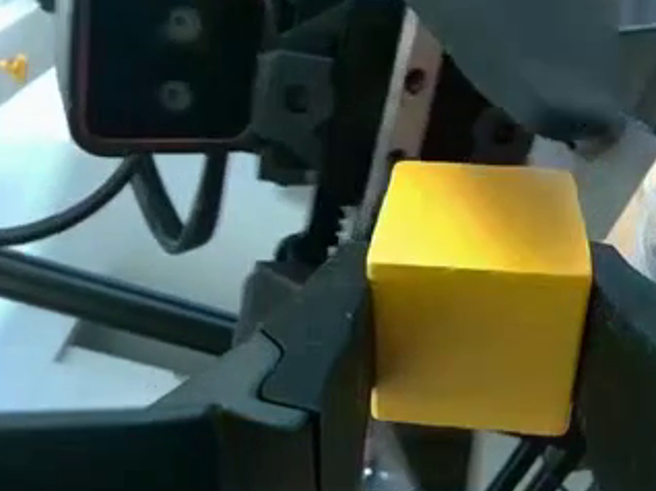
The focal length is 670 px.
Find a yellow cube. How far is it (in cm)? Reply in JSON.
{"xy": [479, 316], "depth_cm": 9.4}
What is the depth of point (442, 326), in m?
0.096
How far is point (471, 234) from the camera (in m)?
0.099
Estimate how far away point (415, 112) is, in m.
0.159
